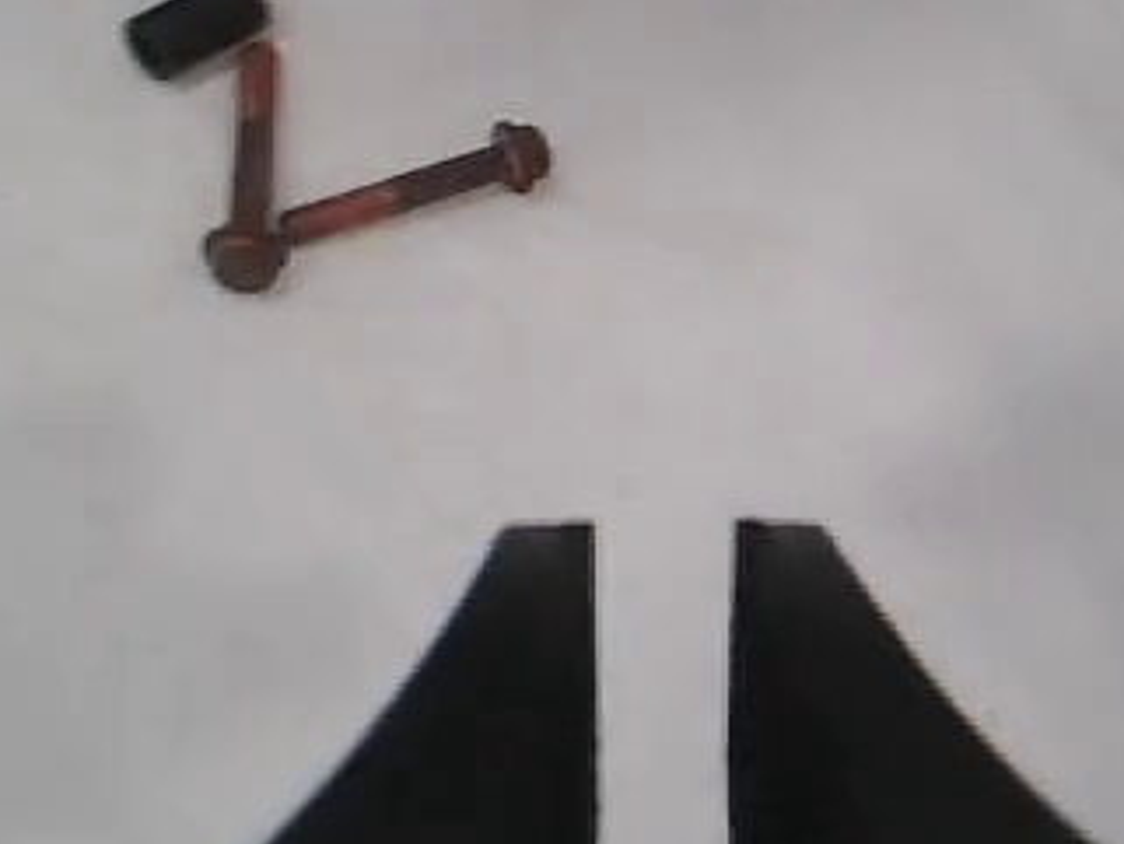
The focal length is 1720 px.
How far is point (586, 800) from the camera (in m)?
0.105
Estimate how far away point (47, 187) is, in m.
0.410
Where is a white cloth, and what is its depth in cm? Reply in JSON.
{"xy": [1122, 82], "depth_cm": 55.4}
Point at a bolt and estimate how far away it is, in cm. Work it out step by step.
Location: (516, 159)
Edge pixels: (284, 213), (549, 148)
Size in the image = √((549 − 284)² + (213 − 148)²) = 273 px
Real size ≈ 7.1 cm
Distance = focal length × real size / size in the image = 1720 × 7.1 / 273 = 44.7 cm
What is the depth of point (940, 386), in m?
0.467
